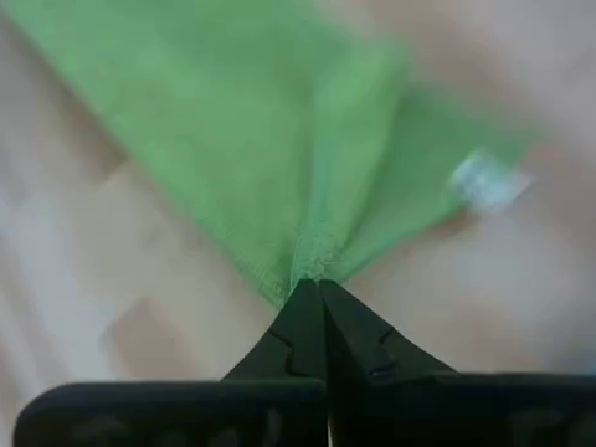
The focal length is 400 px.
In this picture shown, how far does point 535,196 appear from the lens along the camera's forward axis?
0.200 metres

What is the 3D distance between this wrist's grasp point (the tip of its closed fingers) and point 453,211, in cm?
12.0

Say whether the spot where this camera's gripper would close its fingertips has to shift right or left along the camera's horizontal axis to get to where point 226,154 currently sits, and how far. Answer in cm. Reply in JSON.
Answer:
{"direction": "left", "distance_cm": 4.3}

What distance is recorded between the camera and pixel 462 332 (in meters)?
0.198

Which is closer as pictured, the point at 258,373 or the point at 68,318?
the point at 258,373

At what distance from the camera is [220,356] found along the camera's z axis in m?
0.216

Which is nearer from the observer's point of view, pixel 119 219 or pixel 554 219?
pixel 554 219

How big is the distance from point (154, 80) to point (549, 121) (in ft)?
0.700

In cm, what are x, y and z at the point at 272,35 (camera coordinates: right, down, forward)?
(-1.5, -10.7, 22.8)

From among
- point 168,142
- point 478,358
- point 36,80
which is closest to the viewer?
point 478,358

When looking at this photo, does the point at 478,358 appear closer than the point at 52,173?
Yes

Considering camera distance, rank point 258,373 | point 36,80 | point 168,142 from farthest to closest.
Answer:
point 36,80
point 168,142
point 258,373

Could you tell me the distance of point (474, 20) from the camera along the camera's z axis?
0.714 ft

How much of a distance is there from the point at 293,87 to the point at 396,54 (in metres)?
0.060

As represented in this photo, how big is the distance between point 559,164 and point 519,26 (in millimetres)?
75

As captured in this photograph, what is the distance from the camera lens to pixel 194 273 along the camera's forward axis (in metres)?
0.225

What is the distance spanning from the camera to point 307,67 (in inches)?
8.65

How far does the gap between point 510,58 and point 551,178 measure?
0.213ft

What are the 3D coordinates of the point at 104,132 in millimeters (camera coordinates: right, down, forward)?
(-122, -58, 248)

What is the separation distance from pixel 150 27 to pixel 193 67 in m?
0.043

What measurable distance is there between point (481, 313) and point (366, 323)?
0.142 m

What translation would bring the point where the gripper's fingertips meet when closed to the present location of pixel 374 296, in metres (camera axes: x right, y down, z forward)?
(0.034, 0.018, 0.097)

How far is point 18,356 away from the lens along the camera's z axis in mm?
235

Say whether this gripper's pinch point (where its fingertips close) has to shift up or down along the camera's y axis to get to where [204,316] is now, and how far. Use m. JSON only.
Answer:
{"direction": "down", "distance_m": 0.032}

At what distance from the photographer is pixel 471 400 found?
36mm

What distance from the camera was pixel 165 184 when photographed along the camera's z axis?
22.2 cm

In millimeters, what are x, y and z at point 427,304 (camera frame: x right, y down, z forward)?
(64, 40, 202)
